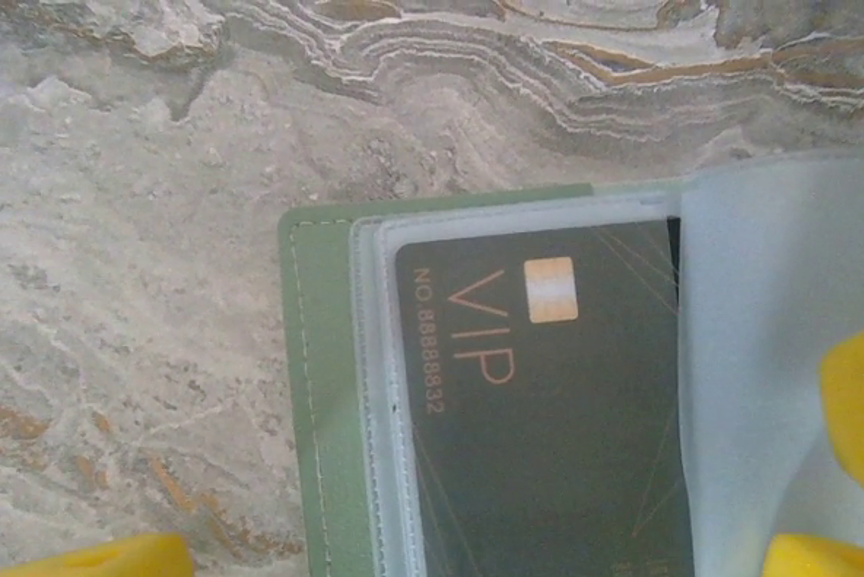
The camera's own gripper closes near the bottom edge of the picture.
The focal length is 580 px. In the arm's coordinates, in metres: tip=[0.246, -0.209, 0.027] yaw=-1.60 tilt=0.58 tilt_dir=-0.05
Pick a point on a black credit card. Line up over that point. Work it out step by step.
Black credit card: pixel (562, 497)
Spot straight below the gripper: (474, 562)
Gap right in the picture ≈ 0.015 m
Gap up in the picture ≈ 0.010 m
Picture right, in the arm's axes = (cos(yaw), sin(yaw)) = (cos(-1.60), sin(-1.60)) = (-0.029, -1.000)
Picture up, in the arm's axes = (-sin(yaw), cos(yaw)) = (1.000, -0.029)
Move = gap right × picture right + gap up × picture up = 0.015 × (-0.029, -1.000) + 0.010 × (1.000, -0.029) = (0.010, -0.015) m
New position = tip + move = (0.246, -0.209) + (0.010, -0.015) = (0.256, -0.224) m
Distance to move = √(0.010² + (-0.015)²) = 0.018 m
Lined up already (within 0.02 m)? 0.018 < 0.02, so yes
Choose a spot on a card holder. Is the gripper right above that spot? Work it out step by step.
Card holder: pixel (321, 482)
Spot straight below the gripper: (474, 562)
Gap right in the picture ≈ -0.027 m
Gap up in the picture ≈ 0.012 m
Picture right, in the arm's axes = (cos(yaw), sin(yaw)) = (cos(-1.60), sin(-1.60)) = (-0.029, -1.000)
Picture up, in the arm's axes = (-sin(yaw), cos(yaw)) = (1.000, -0.029)
Move = gap right × picture right + gap up × picture up = -0.027 × (-0.029, -1.000) + 0.012 × (1.000, -0.029) = (0.013, 0.027) m
New position = tip + move = (0.246, -0.209) + (0.013, 0.027) = (0.259, -0.182) m
Distance to move = √(0.013² + 0.027²) = 0.030 m
Lined up (within 0.02 m)? 0.030 ≥ 0.02, so no
